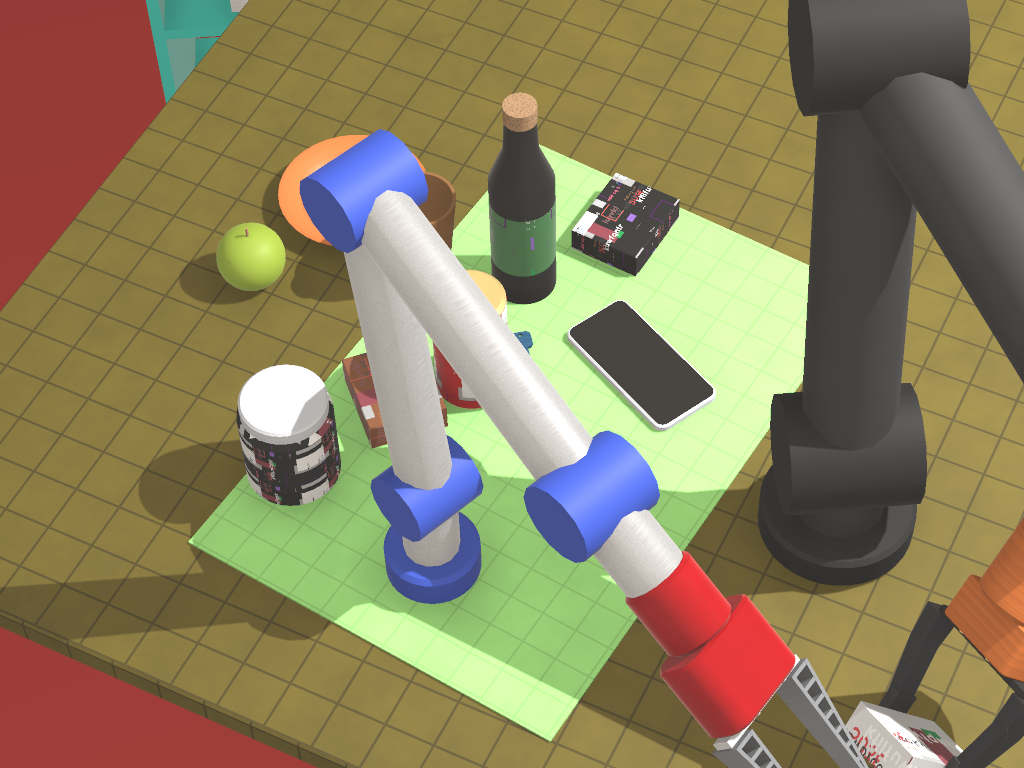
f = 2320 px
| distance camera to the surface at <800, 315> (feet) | 7.0 |
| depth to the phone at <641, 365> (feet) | 6.8 |
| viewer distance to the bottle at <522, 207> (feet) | 6.7 |
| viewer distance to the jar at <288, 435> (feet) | 6.3 |
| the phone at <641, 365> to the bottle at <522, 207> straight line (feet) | 0.6 |
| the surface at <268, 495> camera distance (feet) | 6.6 |
